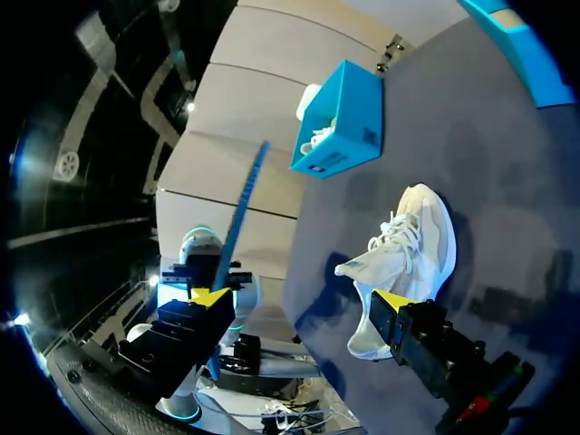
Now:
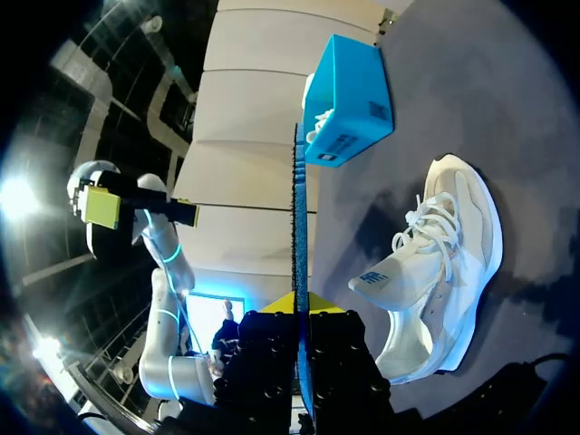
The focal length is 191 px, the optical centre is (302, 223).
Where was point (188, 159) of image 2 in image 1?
[178, 149]
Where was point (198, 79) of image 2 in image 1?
[203, 70]
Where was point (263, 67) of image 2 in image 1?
[267, 70]
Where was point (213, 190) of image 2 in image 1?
[199, 183]
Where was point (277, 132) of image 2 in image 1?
[269, 136]
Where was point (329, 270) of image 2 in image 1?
[305, 271]
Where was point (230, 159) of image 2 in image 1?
[220, 154]
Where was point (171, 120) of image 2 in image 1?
[164, 105]
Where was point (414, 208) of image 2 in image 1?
[388, 221]
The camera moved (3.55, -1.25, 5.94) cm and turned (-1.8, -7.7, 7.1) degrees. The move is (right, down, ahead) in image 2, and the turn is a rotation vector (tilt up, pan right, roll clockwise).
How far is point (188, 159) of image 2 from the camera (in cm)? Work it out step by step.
Same point in image 1: (178, 149)
Lens distortion: too large to triangulate
Depth by eye ≈ 158.4 cm
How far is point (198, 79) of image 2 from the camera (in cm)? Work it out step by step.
Same point in image 1: (203, 70)
Lens distortion: too large to triangulate
Depth by eye ≈ 351.6 cm
